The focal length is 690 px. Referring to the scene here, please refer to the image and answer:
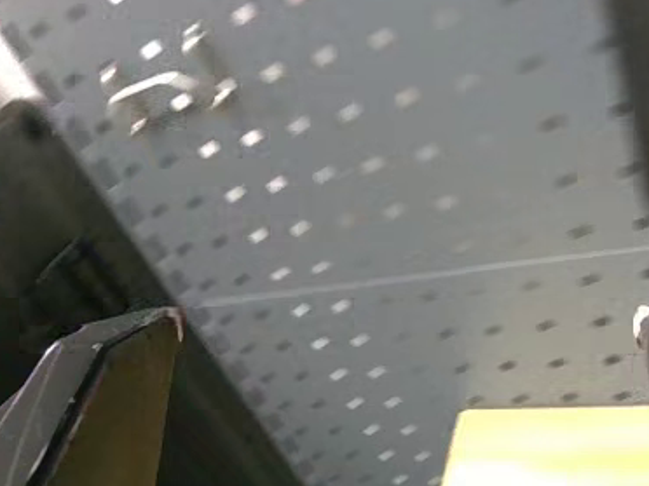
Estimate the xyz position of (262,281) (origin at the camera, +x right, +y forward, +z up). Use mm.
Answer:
(-33, 375, -21)

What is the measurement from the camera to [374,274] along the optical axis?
0.345m

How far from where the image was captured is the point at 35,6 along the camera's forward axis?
0.309m

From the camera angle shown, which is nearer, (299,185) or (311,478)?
(299,185)

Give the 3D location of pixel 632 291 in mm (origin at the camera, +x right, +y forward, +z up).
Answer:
(138, 300, -22)

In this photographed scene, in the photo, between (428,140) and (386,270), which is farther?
(386,270)

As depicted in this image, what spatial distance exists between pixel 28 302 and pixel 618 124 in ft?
1.442

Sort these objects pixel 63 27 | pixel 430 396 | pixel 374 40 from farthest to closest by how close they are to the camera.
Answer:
pixel 430 396 > pixel 63 27 > pixel 374 40

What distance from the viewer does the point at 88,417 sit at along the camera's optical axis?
7.1 centimetres

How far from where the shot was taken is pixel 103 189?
0.374 metres

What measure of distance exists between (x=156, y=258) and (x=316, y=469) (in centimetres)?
19.7

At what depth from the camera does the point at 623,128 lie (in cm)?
25.3

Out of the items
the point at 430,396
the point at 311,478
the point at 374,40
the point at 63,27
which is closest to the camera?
the point at 374,40

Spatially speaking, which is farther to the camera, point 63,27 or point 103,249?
point 103,249

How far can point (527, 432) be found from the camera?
359 millimetres

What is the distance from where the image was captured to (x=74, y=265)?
0.550 m

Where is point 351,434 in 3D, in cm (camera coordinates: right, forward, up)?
(1.8, 43.9, -12.4)

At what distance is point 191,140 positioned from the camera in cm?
32.8

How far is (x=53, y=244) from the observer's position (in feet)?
1.769

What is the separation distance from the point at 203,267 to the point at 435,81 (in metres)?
0.179

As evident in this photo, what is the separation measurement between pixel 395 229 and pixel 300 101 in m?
0.074

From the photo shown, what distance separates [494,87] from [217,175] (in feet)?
0.467

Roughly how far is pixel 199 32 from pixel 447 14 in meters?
0.105
